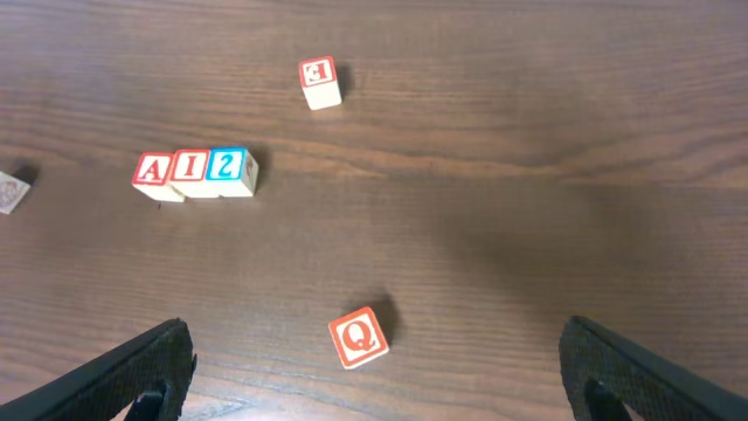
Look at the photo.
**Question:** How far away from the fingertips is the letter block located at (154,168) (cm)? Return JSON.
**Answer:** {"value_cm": 28.0}

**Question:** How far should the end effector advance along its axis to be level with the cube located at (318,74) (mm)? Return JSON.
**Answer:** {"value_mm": 273}

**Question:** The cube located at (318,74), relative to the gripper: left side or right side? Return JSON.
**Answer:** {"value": "left"}

